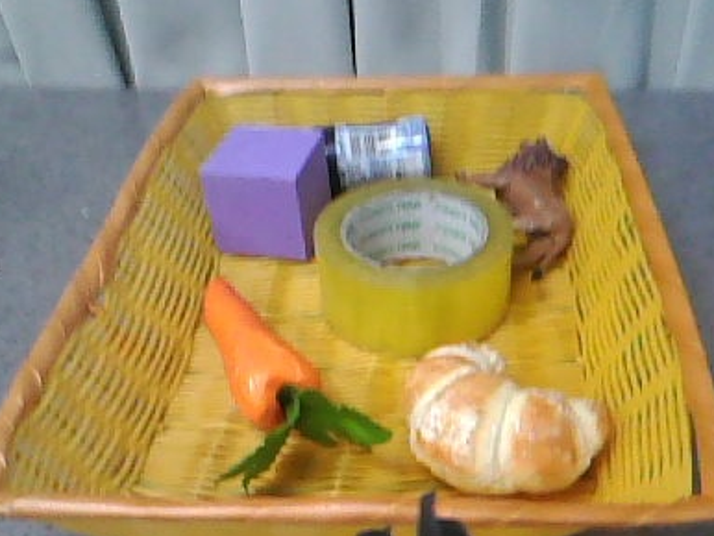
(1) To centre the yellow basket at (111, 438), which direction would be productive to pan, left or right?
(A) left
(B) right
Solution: A
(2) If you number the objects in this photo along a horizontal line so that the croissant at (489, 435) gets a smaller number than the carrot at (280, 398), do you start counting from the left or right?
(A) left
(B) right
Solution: B
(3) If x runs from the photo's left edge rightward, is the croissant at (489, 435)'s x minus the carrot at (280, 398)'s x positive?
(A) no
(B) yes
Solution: B
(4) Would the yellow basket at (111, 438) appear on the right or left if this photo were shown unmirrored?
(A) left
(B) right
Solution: A
